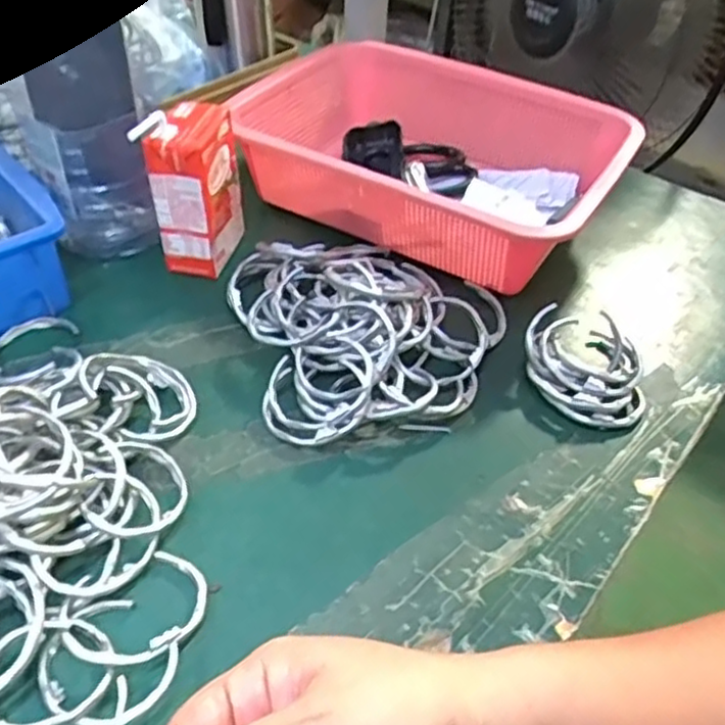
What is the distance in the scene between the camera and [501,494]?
0.411 m

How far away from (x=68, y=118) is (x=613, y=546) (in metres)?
0.464

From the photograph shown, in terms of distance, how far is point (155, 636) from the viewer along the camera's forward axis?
33.7cm

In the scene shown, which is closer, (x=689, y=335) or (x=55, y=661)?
(x=55, y=661)

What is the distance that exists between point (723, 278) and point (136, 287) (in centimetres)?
46.2

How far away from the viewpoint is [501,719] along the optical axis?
23.4 cm

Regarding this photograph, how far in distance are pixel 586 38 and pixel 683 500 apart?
869 millimetres

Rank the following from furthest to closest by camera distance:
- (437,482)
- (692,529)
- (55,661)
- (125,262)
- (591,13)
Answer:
(692,529)
(591,13)
(125,262)
(437,482)
(55,661)

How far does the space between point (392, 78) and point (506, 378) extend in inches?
13.75

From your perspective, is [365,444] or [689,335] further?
[689,335]

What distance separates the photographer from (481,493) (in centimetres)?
41.1

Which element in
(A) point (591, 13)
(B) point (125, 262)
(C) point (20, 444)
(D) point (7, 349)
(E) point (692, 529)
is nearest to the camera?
(C) point (20, 444)

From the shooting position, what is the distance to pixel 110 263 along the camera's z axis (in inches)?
21.83

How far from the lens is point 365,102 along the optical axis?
0.682 m

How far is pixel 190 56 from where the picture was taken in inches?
27.27

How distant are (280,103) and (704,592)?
107.3 centimetres

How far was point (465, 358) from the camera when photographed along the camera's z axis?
1.515 feet

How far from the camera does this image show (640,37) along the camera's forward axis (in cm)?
75.1

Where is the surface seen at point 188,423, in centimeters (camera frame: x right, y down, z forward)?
(-10.6, 3.7, 43.4)

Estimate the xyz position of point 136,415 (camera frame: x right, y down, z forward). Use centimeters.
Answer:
(-13.9, 3.2, 43.6)

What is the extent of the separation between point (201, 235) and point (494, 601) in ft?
1.040

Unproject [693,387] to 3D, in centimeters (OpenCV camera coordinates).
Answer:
(22.4, 1.7, 48.2)

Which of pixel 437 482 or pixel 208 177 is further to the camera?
pixel 208 177
